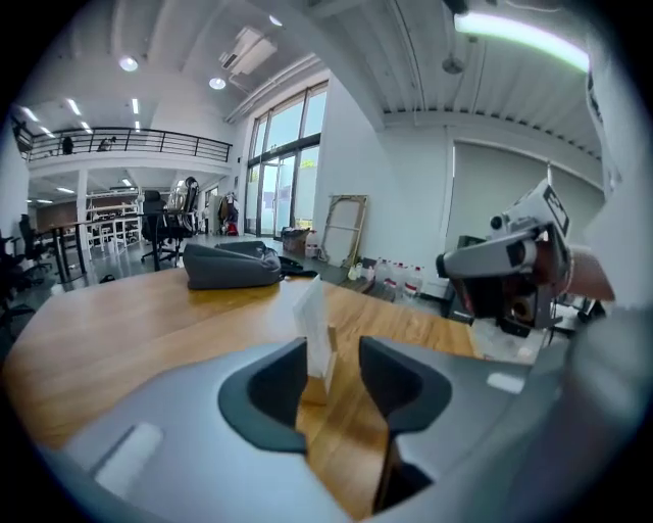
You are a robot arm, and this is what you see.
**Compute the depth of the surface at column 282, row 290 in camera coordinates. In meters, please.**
0.46 meters.

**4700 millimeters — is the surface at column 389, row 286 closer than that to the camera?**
Yep.

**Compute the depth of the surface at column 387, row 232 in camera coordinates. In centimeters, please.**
225 centimeters.

